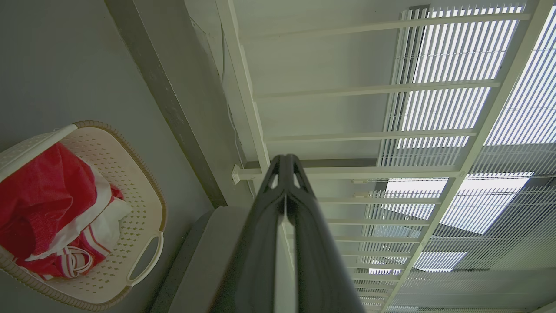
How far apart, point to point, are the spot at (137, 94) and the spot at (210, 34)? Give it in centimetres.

43.3

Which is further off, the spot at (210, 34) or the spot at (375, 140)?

spot at (375, 140)

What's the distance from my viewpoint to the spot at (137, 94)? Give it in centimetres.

56.5

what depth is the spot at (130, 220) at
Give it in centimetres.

47.0

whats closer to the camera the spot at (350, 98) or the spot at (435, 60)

spot at (435, 60)

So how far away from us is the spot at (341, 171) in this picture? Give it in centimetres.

93.3

